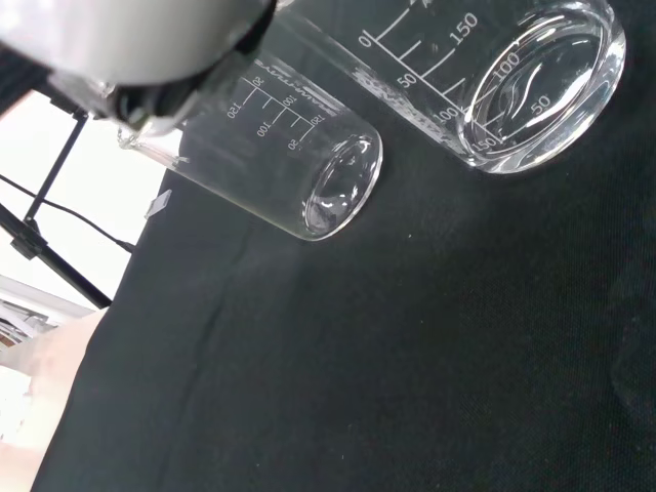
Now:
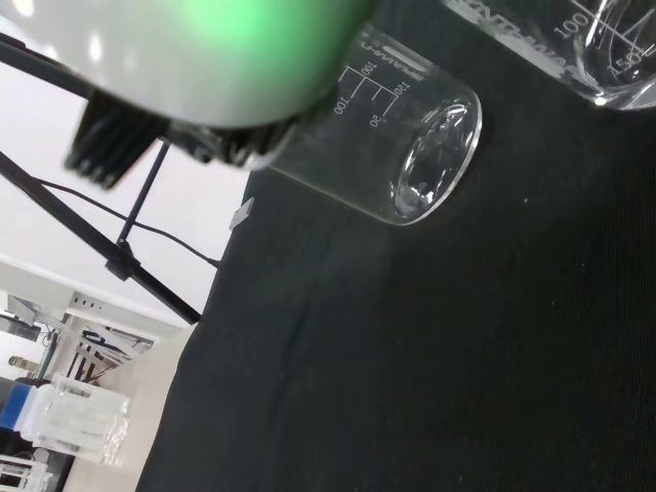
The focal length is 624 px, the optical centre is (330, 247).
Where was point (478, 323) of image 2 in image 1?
[366, 332]
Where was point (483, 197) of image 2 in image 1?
[378, 226]
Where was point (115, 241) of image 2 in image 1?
[22, 218]
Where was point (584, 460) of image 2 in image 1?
[432, 444]
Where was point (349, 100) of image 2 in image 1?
[270, 125]
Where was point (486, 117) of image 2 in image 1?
[386, 154]
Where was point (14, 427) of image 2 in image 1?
out of view
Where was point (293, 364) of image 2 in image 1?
[206, 355]
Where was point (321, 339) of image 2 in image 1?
[233, 335]
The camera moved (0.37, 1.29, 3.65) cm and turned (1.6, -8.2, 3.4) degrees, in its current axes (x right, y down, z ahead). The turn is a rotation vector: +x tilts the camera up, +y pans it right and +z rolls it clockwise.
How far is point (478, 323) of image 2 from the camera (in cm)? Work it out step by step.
In image 1: (366, 332)
Lens distortion: small
Corrected for the turn = (366, 332) rotated by (-1.6, 8.2, -3.4) degrees = (463, 347)
Shift in y = 347 - 323 = 24 px
Pixels from centre = 347 - 247 = 100 px
Depth = (focal length · move down - pixels from centre · move ahead) / shift = (624 · 1.29 - 100 · 3.65) / 24 = (804.96 - 365) / 24 = 439.96 / 24 = 18.3 cm
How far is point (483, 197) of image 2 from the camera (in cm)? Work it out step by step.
In image 1: (378, 226)
Lens distortion: small
Corrected for the turn = (378, 226) rotated by (-1.6, 8.2, -3.4) degrees = (469, 238)
Shift in y = 238 - 197 = 41 px
Pixels from centre = 238 - 247 = -9 px
Depth = (focal length · move down - pixels from centre · move ahead) / shift = (624 · 1.29 - (-9) · 3.65) / 41 = (804.96 - (-32.85)) / 41 = 837.81 / 41 = 20.4 cm
